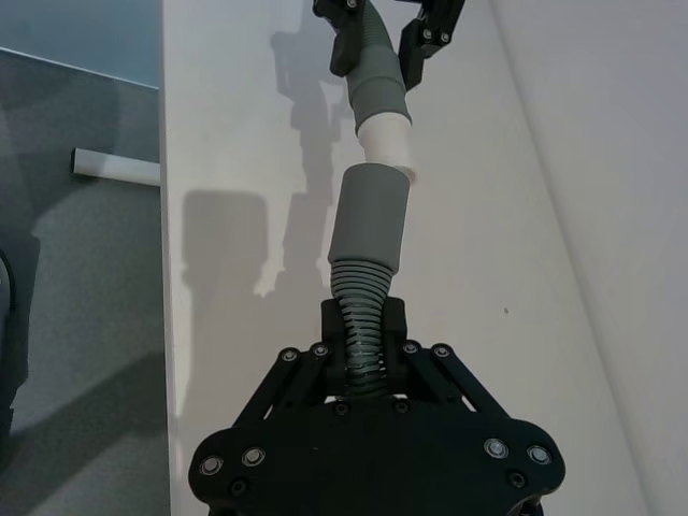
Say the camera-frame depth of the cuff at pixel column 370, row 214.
17.5 centimeters.
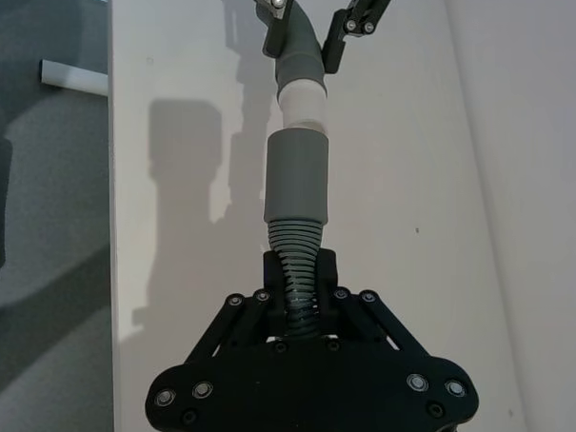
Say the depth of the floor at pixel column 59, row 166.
89.8 centimeters.
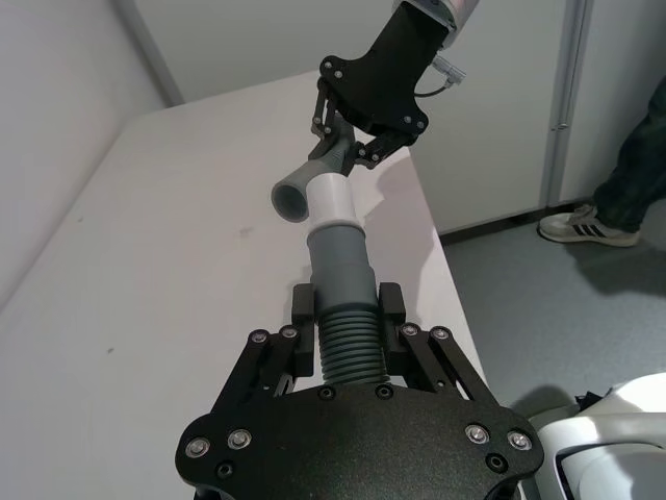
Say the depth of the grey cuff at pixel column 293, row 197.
24.5 centimeters.
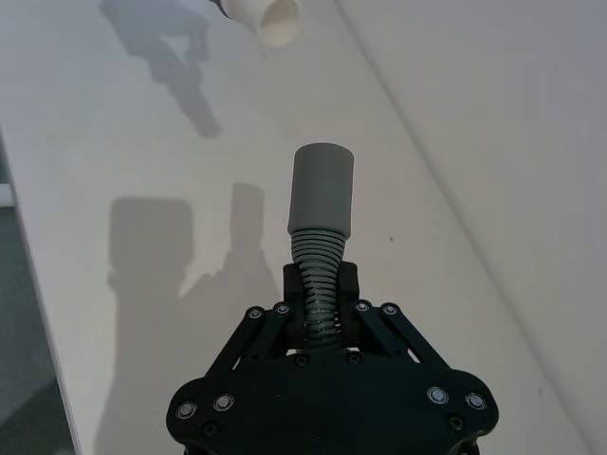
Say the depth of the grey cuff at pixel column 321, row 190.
17.0 centimeters.
